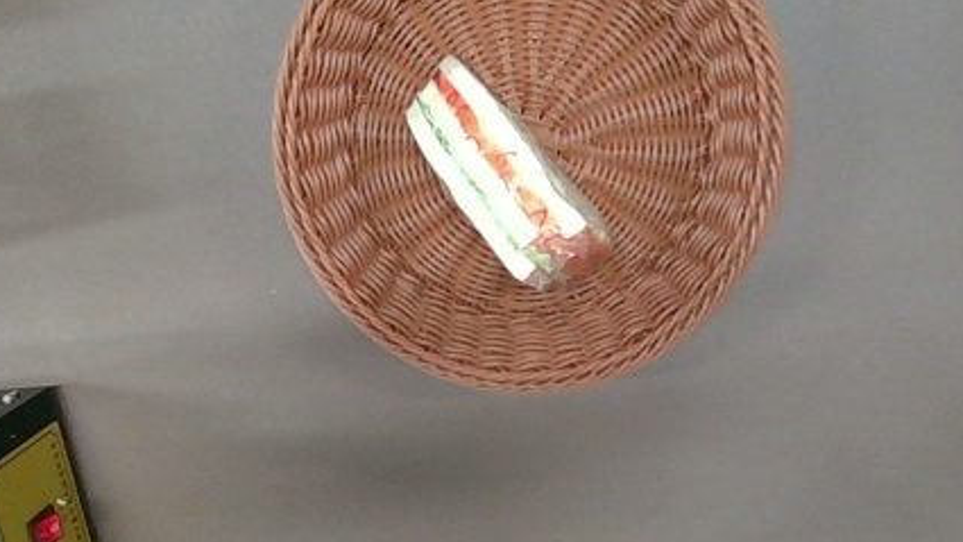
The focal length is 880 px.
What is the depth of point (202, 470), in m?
0.64
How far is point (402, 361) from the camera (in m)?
0.61
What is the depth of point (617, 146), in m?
0.54
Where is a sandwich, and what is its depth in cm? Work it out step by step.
Position in the image: (504, 175)
Opposite edges: (459, 210), (538, 145)
Apparent size = √((538 - 459)² + (210 - 145)²) = 102 px
True size ≈ 5.4 cm
Depth = focal length · true size / apparent size = 880 · 5.4 / 102 = 46.6 cm
